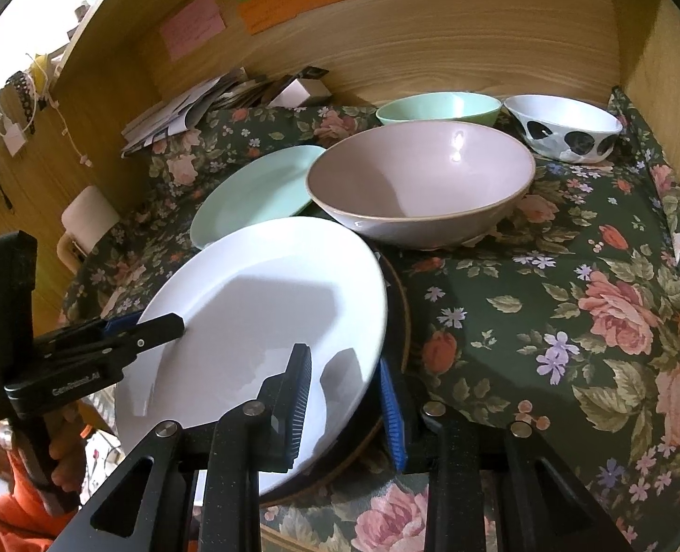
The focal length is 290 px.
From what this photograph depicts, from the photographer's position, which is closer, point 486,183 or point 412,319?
point 412,319

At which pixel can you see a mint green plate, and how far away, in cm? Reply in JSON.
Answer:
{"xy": [260, 190], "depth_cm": 34.0}

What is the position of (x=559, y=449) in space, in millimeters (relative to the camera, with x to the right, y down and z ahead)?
(95, 73, 80)

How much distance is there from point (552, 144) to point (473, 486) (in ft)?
0.97

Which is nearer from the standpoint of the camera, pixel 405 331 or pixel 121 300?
pixel 405 331

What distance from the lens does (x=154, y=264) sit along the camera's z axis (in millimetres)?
315

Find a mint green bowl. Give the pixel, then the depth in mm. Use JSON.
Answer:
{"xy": [437, 107], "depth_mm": 320}

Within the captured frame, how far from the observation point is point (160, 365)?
16.3cm

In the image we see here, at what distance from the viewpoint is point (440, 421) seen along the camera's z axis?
0.07 m

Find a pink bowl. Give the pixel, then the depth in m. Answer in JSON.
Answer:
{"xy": [419, 180], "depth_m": 0.233}

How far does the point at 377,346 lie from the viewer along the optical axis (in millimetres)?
111

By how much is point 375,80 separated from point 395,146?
191 millimetres

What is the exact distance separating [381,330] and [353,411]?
0.03 metres

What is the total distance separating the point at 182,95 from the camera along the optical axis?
15.19 inches

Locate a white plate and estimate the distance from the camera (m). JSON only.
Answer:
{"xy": [265, 329], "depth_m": 0.159}

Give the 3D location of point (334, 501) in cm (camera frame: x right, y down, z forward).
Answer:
(-0.3, 10.6, 10.7)

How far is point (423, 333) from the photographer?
0.488ft

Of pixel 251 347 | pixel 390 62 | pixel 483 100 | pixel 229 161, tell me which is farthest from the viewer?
pixel 229 161

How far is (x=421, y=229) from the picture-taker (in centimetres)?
13.6

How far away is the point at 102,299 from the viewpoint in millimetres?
330

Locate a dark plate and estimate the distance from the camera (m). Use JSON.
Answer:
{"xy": [396, 311], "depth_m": 0.140}

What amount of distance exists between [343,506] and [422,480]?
0.04m

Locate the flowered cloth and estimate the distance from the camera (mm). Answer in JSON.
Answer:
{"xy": [583, 302], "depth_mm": 122}
